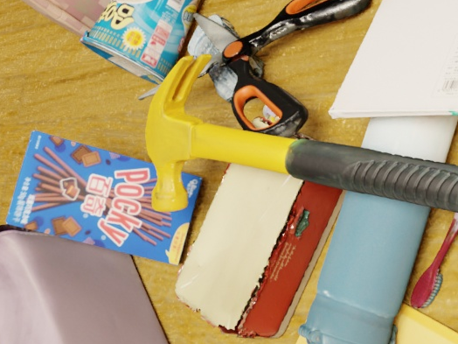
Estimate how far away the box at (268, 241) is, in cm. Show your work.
Endpoints: (291, 176), (222, 331)
True size: about 13.8 cm
Size in pixels = sqrt((291 - 222)^2 + (331 - 176)^2) = 170 px
Focal length: about 800 px
Depth = focal length * true size / size in pixels = 800 * 13.8 / 170 = 64.9 cm
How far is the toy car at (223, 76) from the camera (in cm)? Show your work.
Endpoints: (211, 15), (261, 76)
True size: about 7.4 cm
Size in pixels = sqrt((261 - 211)^2 + (76 - 15)^2) = 79 px
Depth = focal length * true size / size in pixels = 800 * 7.4 / 79 = 74.9 cm
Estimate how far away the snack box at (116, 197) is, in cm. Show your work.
Endpoints: (18, 176), (190, 223)
True size: about 16.1 cm
Size in pixels = sqrt((190 - 18)^2 + (223 - 176)^2) = 178 px
Depth = focal length * true size / size in pixels = 800 * 16.1 / 178 = 72.4 cm
